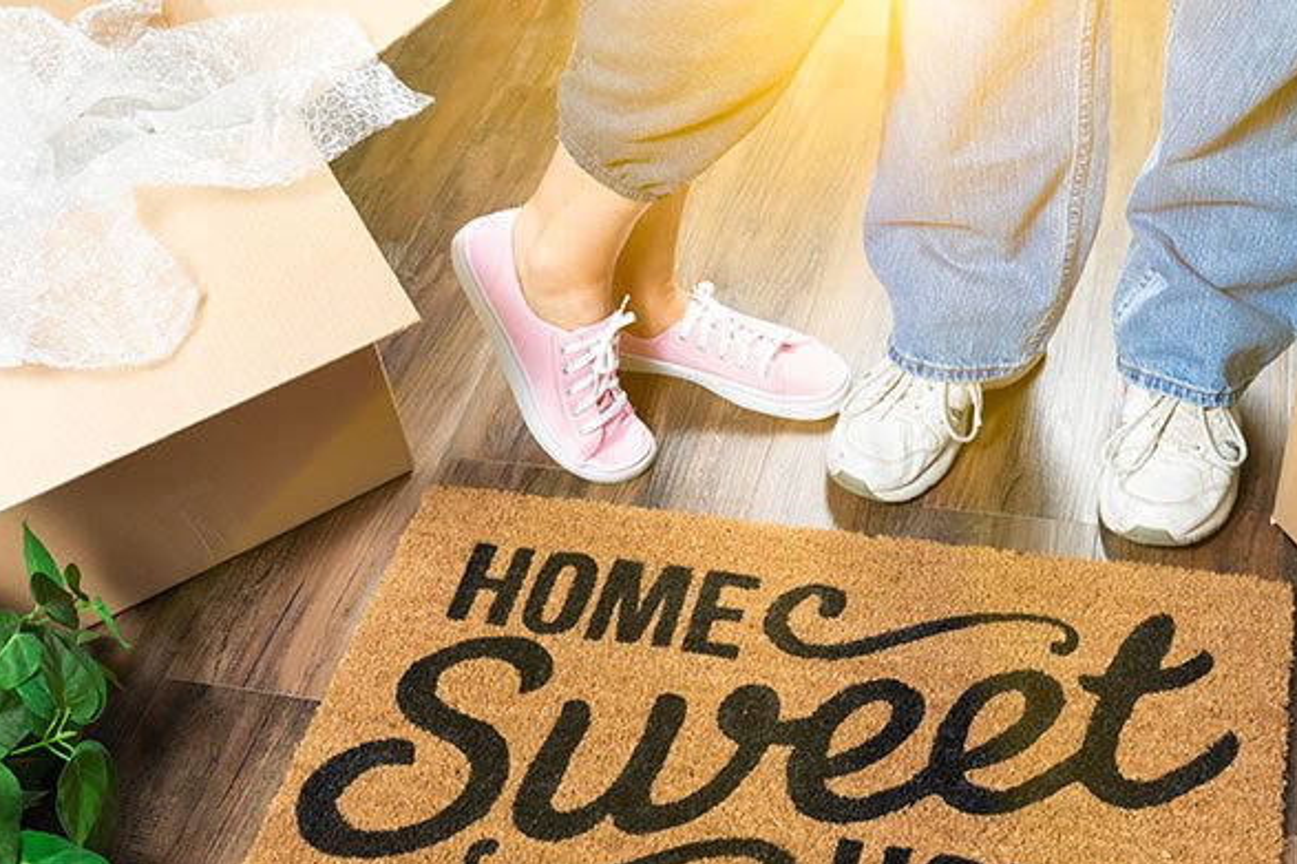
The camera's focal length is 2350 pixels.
the pink sneaker at pixel [553, 363] len: 0.25 metres
the white sneaker at pixel [900, 434] aperture needed: 0.11 metres
